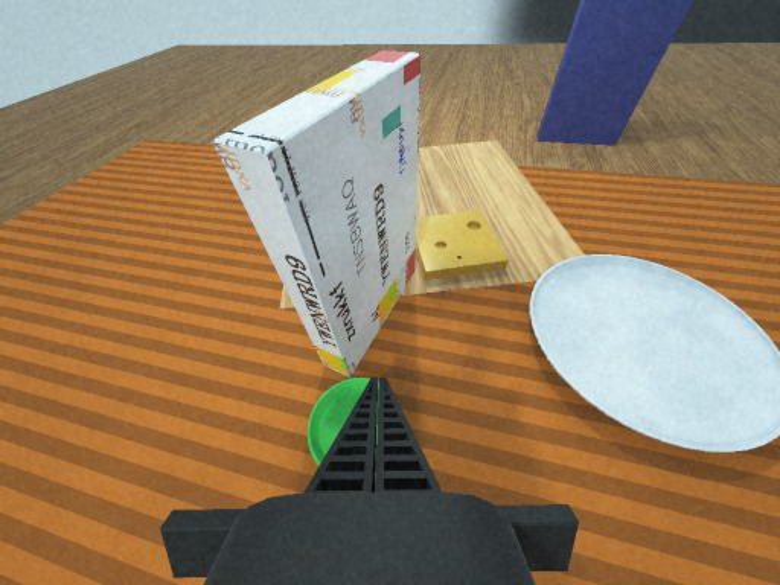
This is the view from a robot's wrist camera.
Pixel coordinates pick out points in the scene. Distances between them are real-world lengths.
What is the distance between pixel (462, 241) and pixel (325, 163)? 0.208 m.
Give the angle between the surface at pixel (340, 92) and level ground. 1 deg.
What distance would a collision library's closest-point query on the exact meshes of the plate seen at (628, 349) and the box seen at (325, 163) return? 0.107 m.
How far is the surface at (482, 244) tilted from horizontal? 0 deg.
